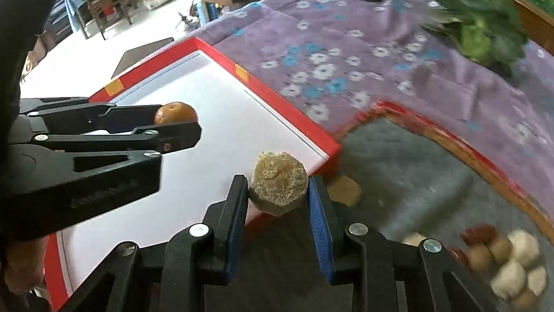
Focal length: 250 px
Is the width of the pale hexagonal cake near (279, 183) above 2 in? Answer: No.
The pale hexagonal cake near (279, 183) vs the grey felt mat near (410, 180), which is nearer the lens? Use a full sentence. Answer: Measured from the camera, the closer of the pale hexagonal cake near (279, 183) and the grey felt mat near (410, 180) is the pale hexagonal cake.
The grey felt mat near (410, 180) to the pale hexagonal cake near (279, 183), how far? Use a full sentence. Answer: The 3D distance between the grey felt mat near (410, 180) and the pale hexagonal cake near (279, 183) comes to 0.127 m.
